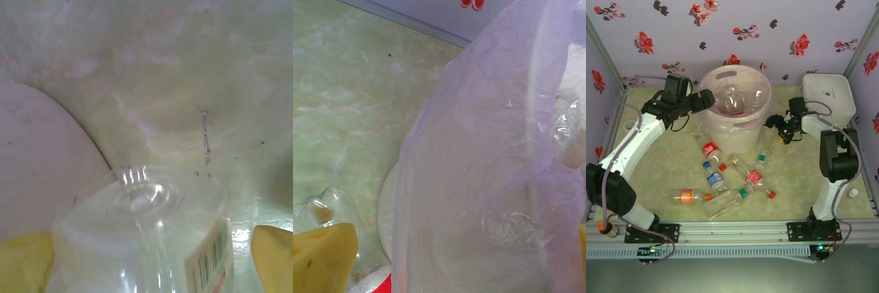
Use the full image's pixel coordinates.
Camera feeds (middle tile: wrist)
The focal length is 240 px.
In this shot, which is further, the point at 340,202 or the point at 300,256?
the point at 340,202

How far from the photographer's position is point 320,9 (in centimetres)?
36.4

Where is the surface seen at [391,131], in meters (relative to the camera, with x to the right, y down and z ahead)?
(-0.071, -0.022, 0.361)

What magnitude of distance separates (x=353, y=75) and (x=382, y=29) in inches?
4.04

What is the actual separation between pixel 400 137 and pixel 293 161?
138mm

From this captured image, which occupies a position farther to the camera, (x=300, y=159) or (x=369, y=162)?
(x=369, y=162)

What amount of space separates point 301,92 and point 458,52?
0.903 feet

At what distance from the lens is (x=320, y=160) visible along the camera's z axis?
31.4 centimetres

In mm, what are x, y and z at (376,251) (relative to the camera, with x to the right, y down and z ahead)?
(-80, 135, 313)

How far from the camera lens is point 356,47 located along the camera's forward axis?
0.373 meters

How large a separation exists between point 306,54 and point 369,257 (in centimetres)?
28.3

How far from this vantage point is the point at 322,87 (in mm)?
337

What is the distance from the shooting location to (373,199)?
328mm

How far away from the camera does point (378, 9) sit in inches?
16.44

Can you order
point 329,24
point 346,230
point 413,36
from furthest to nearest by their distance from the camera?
point 413,36 > point 329,24 > point 346,230

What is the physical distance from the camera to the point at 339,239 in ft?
0.277

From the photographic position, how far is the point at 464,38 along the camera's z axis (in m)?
0.491

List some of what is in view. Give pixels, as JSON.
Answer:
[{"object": "pinkish bag", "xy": [494, 153]}]
